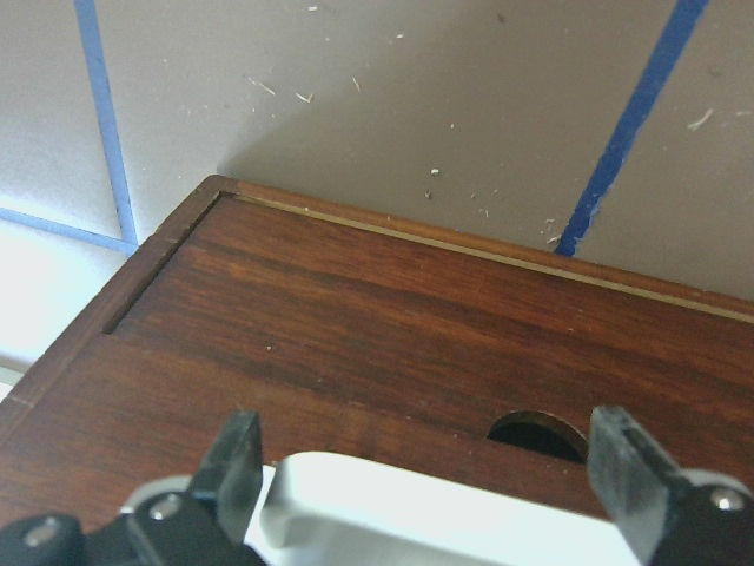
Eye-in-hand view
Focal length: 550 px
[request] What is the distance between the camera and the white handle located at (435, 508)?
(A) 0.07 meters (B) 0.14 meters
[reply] B
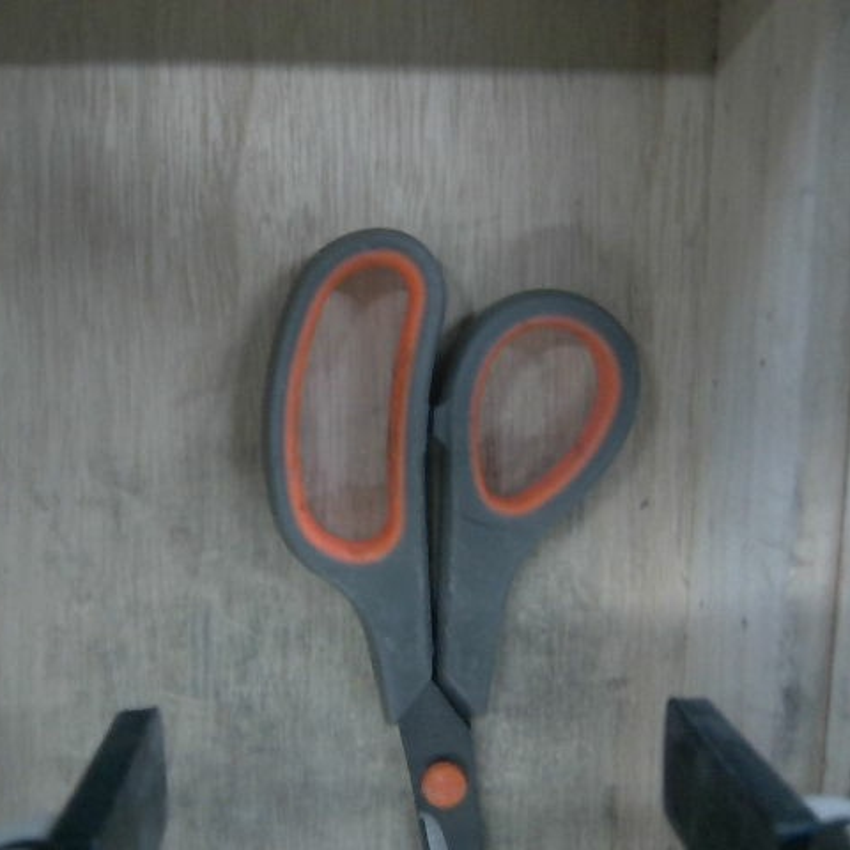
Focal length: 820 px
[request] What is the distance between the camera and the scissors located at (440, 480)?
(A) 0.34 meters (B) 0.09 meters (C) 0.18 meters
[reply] C
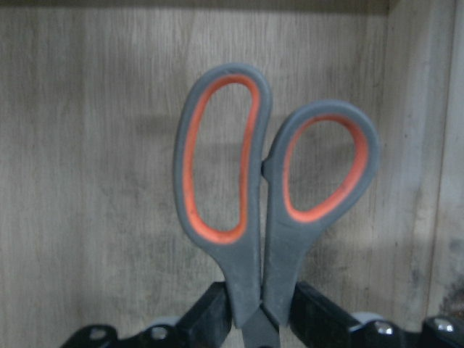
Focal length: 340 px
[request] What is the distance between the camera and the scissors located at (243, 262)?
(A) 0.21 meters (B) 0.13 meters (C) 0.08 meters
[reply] B
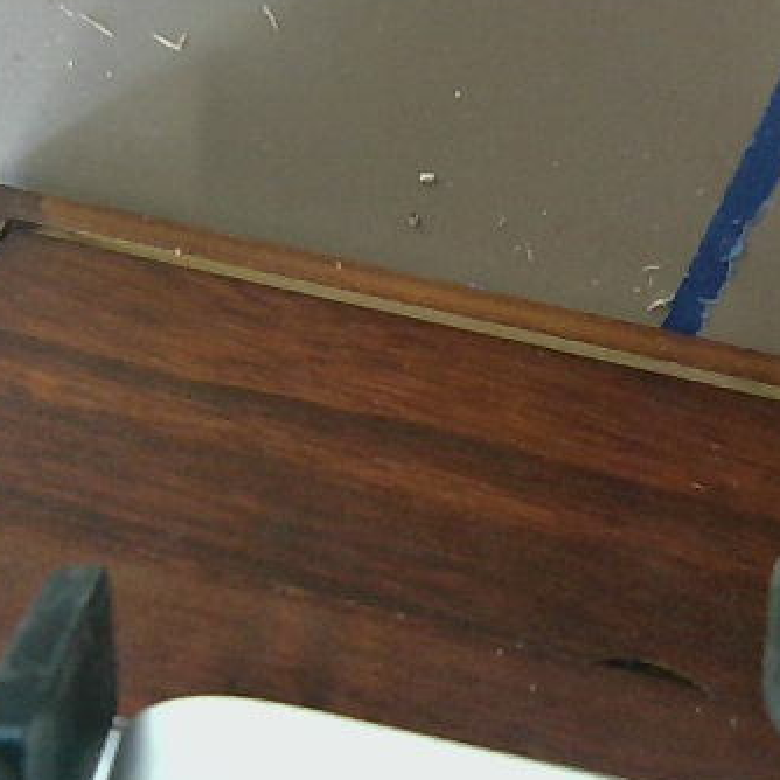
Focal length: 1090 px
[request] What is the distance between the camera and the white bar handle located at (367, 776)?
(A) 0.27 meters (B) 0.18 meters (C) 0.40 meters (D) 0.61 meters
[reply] B
